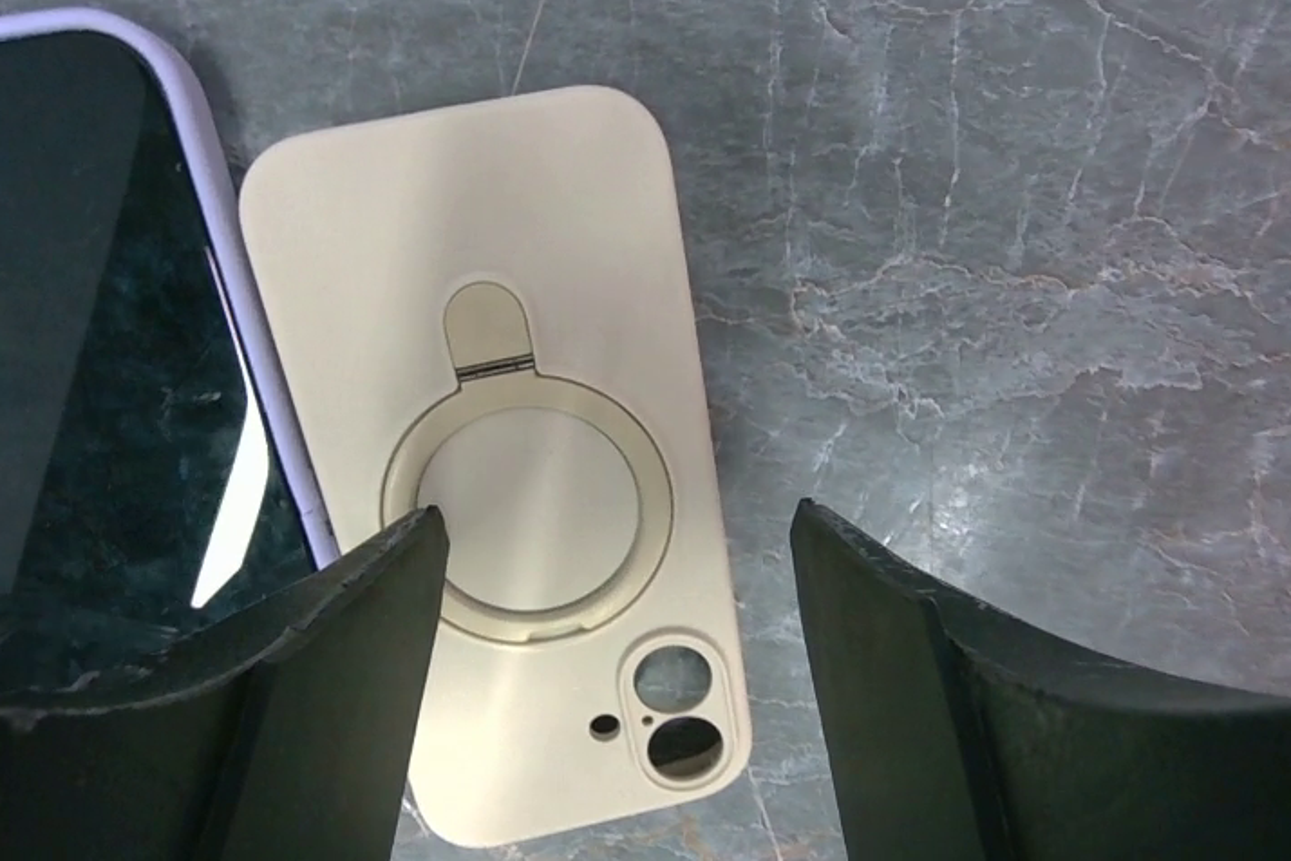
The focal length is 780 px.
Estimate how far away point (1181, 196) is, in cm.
16.0
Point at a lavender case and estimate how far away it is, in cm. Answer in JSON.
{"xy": [33, 339], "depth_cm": 13.4}
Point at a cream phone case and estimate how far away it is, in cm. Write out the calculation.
Position in the image: (521, 463)
Endpoints: (327, 506), (708, 420)
Size in pixels = √((708 − 327)² + (506 − 420)²) = 391 px
True size ≈ 7.5 cm
Distance = focal length × true size / size in pixels = 780 × 7.5 / 391 = 15.0 cm
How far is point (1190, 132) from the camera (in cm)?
15.7
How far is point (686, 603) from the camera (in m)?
0.164
